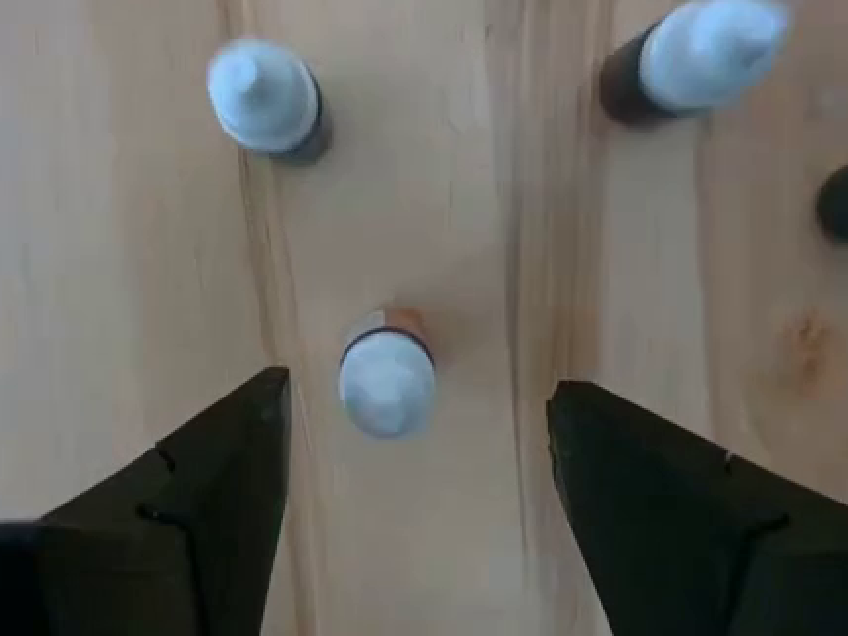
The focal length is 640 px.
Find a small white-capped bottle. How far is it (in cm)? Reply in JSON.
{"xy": [701, 55], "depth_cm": 9.8}
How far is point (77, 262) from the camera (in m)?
0.15
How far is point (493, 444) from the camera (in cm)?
15.0
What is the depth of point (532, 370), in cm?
14.7
